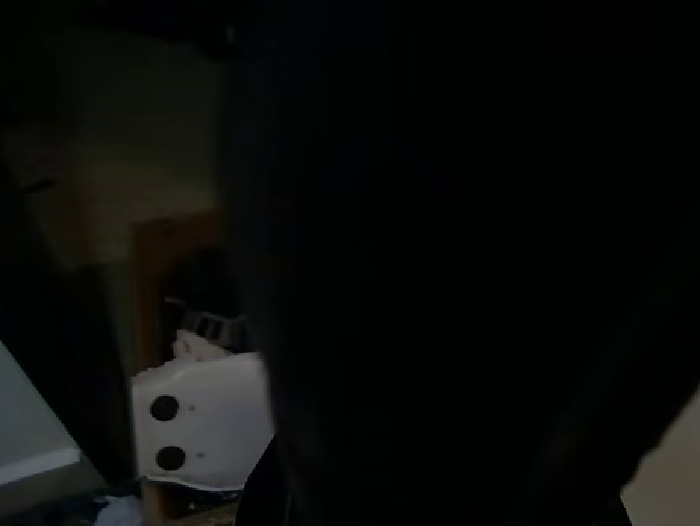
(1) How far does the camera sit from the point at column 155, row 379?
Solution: approximately 69 cm
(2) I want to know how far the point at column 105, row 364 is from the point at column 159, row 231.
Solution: approximately 21 cm
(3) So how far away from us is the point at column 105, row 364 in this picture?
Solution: approximately 86 cm
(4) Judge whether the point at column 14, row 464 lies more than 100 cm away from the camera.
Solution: no
